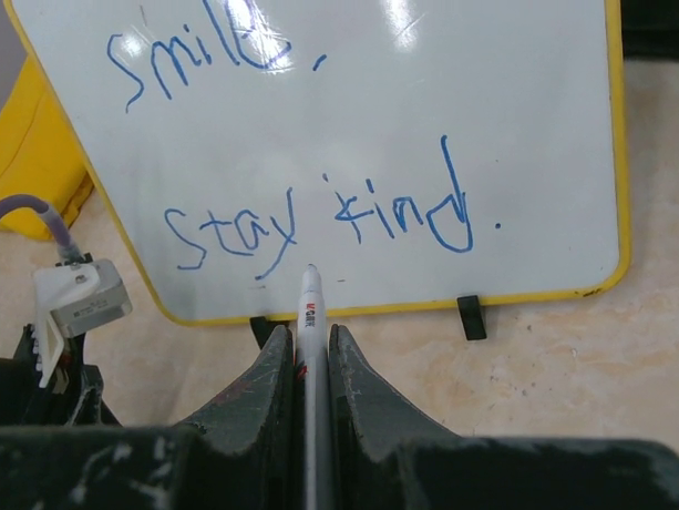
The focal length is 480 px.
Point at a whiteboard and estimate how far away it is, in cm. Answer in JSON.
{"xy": [376, 139], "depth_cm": 27.8}
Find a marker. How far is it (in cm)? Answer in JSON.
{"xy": [314, 473], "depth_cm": 8.5}
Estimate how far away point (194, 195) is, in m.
0.34
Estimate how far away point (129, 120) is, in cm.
32.7
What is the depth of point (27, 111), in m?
0.64
